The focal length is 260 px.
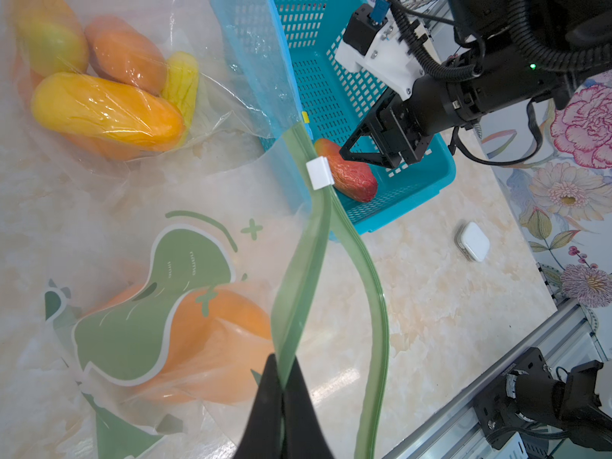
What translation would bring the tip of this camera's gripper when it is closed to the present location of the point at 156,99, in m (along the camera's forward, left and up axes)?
(0.122, 0.126, 0.158)

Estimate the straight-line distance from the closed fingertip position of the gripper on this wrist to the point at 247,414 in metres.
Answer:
0.238

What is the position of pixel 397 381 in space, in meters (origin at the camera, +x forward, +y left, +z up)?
(0.396, -0.131, -0.207)

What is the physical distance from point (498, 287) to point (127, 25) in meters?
0.692

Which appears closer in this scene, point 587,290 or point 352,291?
point 352,291

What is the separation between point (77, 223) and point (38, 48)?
0.160 meters

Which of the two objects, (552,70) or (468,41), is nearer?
(552,70)

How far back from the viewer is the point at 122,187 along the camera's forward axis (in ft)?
0.966

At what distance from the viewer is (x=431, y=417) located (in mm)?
406

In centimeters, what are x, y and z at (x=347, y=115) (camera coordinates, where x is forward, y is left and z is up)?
(47.0, -7.3, 19.4)

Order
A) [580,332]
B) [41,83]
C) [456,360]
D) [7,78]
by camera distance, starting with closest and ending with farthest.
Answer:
[41,83], [7,78], [456,360], [580,332]

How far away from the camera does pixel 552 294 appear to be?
25.65 inches

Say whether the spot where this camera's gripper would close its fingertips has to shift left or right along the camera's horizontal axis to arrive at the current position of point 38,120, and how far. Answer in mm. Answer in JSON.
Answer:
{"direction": "left", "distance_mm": 211}

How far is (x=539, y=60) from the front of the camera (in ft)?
0.616

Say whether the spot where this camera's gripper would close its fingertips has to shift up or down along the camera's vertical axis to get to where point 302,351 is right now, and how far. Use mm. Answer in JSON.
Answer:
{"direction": "down", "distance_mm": 102}

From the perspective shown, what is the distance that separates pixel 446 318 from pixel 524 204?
415 millimetres

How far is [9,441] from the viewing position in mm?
210

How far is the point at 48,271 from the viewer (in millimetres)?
246

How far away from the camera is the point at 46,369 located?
0.755ft

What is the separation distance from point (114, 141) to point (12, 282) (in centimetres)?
17.8

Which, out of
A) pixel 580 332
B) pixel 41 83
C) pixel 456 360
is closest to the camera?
pixel 41 83

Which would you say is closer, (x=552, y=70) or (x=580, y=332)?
(x=552, y=70)

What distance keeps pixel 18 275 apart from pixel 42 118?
0.520ft

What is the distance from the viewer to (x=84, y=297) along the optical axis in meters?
0.255

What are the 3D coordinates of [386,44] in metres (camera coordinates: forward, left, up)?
(0.246, -0.075, 0.163)

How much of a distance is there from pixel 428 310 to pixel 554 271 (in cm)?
43.6

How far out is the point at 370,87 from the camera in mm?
433
